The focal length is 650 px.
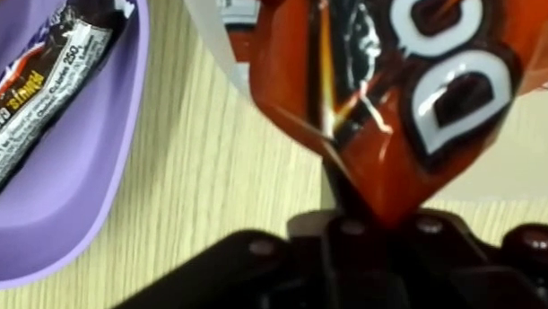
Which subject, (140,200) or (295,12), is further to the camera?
(140,200)

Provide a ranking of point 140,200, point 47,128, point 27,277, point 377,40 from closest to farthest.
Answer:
point 377,40 < point 47,128 < point 27,277 < point 140,200

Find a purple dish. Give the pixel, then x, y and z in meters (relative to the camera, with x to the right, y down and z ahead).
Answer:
(55,208), at (-0.102, 0.025, 0.299)

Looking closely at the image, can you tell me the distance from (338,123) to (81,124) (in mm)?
188

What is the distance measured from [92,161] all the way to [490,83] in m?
0.21

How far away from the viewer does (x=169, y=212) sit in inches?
12.14

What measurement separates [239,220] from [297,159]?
41 millimetres

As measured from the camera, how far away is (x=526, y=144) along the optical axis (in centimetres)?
23.4

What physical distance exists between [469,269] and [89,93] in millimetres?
210

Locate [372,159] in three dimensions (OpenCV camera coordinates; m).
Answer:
(0.019, 0.001, 0.127)

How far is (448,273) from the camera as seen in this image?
0.11 metres

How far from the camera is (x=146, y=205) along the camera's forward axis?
30.6 centimetres

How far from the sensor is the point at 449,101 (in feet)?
0.40

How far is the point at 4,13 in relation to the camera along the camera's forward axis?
0.26m

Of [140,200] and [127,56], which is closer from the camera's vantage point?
[127,56]

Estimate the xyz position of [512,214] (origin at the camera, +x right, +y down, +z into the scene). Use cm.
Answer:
(11.3, 2.8, 32.1)

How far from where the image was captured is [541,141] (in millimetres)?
233

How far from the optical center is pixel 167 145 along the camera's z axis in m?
0.29
